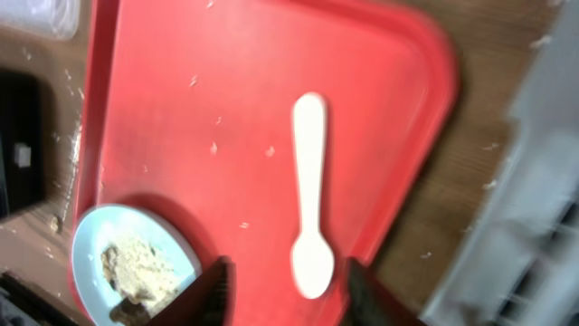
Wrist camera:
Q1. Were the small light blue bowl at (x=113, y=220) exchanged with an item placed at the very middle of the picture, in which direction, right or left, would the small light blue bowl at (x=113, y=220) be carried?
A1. Right

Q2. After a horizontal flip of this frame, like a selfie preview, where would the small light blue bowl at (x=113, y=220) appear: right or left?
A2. Right

